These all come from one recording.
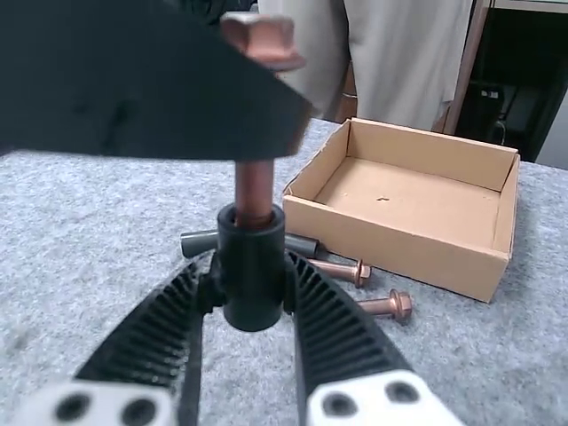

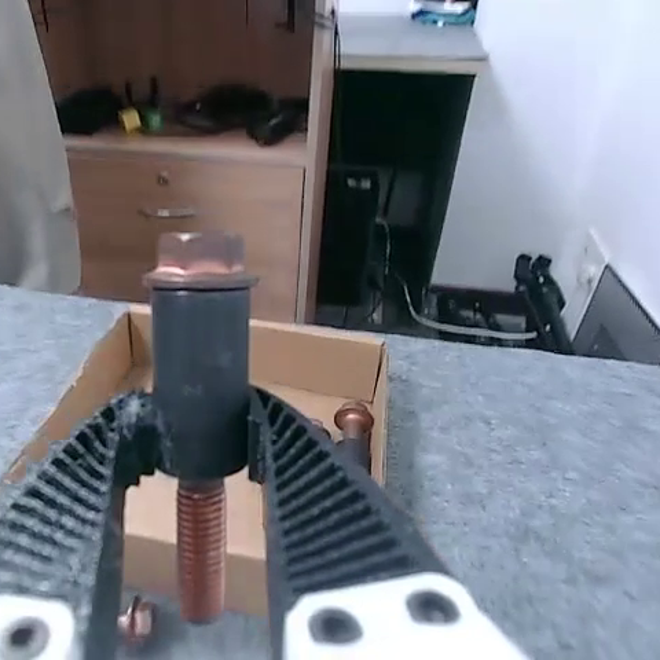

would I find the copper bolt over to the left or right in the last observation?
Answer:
Left.
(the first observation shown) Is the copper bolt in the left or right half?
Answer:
Right.
